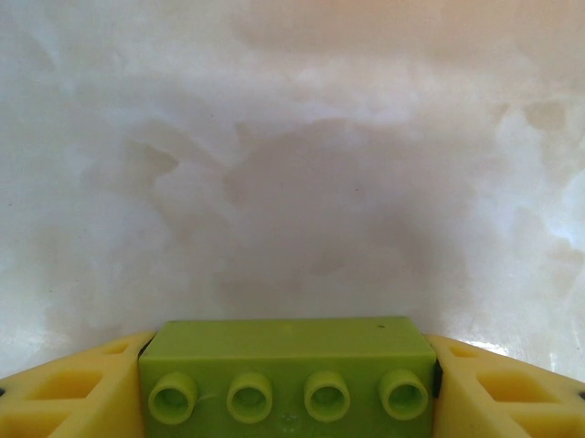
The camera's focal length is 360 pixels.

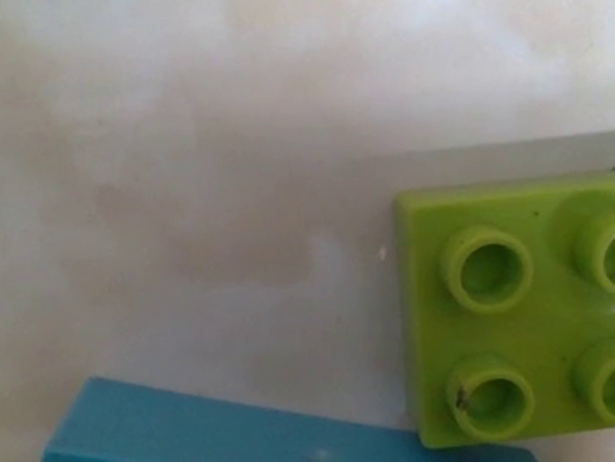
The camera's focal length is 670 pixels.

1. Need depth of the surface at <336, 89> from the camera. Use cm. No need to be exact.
8 cm
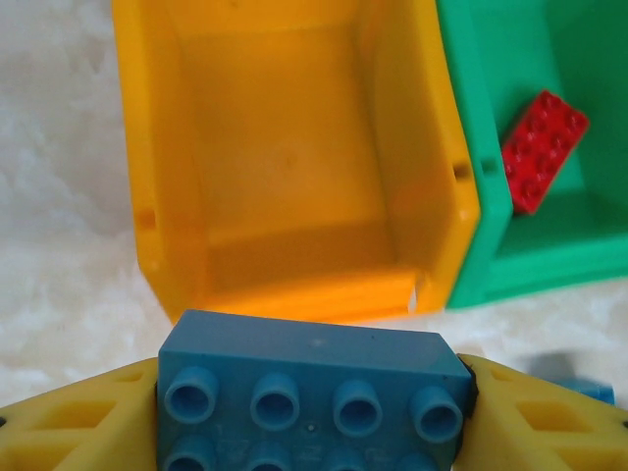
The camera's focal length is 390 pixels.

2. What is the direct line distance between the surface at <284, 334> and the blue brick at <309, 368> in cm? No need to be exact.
1 cm
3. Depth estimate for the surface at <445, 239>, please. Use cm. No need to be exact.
15 cm
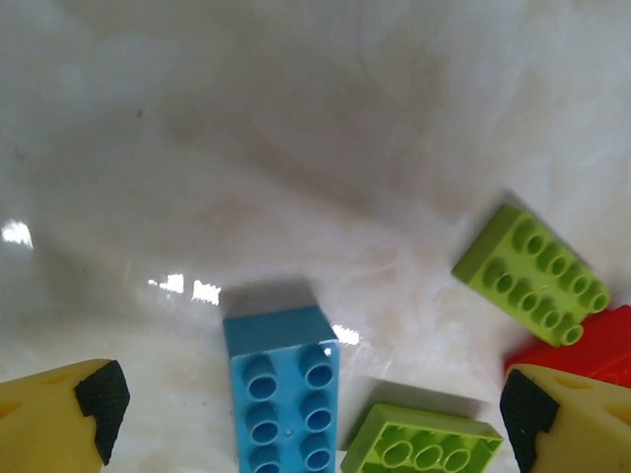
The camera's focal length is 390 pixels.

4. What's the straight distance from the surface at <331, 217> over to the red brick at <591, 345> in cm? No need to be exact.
12 cm
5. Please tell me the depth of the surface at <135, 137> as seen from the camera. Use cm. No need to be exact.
9 cm
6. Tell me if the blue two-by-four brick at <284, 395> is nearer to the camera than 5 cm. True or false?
false
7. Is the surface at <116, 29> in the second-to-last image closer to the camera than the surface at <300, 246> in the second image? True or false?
false
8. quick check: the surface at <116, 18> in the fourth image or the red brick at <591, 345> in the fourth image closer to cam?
the surface at <116, 18> in the fourth image
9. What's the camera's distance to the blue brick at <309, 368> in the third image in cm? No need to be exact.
7 cm
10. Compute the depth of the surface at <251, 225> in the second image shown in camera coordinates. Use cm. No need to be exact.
9 cm
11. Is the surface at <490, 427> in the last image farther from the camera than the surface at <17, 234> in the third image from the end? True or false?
true
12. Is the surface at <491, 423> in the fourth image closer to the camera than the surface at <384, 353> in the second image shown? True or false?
false
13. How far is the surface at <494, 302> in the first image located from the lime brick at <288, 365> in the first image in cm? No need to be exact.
6 cm
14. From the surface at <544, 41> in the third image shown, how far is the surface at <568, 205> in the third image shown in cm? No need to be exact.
10 cm
